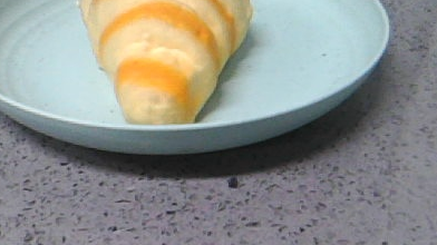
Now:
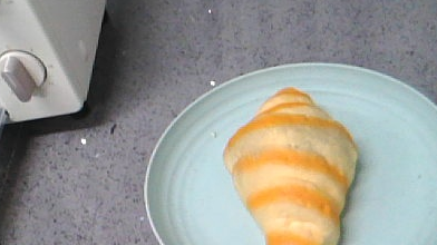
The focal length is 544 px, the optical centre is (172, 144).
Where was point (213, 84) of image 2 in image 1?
out of view
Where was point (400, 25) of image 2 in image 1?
out of view
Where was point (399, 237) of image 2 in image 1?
[293, 103]
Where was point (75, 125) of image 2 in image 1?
out of view
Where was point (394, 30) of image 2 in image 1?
out of view
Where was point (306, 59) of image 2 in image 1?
out of view
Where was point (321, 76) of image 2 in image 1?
out of view
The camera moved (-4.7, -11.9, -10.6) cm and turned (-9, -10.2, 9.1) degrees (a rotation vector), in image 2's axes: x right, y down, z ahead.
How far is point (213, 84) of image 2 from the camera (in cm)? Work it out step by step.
Same point in image 1: out of view, so can't triangulate
Estimated depth ~ 46.6 cm
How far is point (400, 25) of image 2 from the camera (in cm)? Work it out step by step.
Same point in image 1: out of view, so can't triangulate
Estimated depth ~ 45.2 cm
